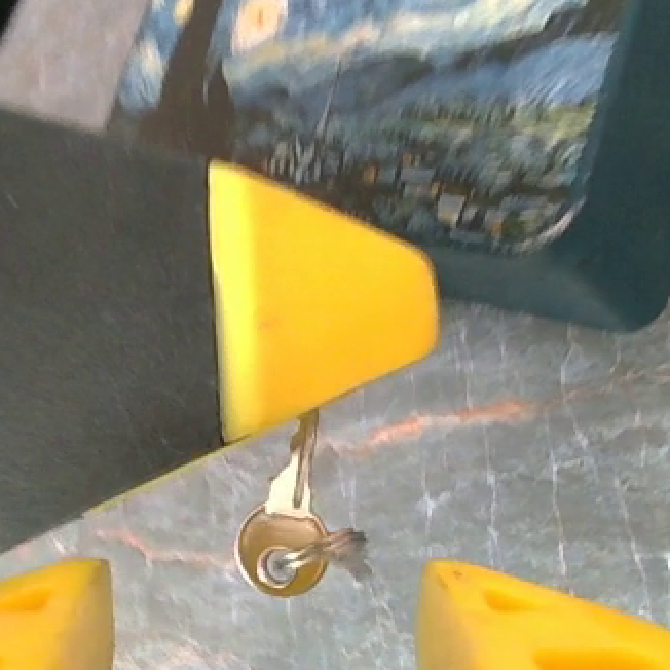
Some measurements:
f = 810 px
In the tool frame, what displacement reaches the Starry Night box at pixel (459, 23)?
4.6 cm to the right, 4.7 cm up, 13.2 cm forward
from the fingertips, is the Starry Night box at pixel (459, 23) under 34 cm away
Yes
